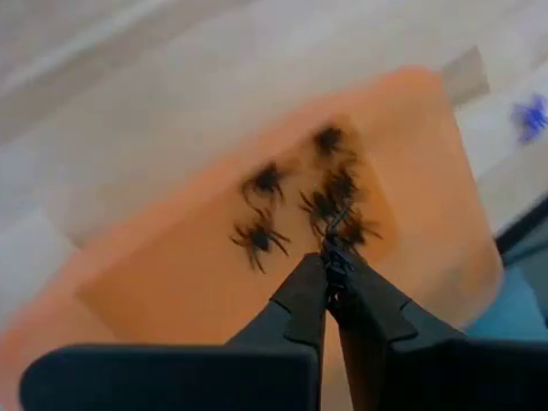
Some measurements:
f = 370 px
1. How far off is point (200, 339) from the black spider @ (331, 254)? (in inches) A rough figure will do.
5 inches
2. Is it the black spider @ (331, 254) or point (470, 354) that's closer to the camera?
point (470, 354)
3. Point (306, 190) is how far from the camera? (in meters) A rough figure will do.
0.21 meters
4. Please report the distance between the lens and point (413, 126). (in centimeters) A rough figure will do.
22 centimeters
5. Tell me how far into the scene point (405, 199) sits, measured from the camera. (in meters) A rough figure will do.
0.23 meters
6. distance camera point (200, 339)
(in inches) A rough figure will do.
8 inches
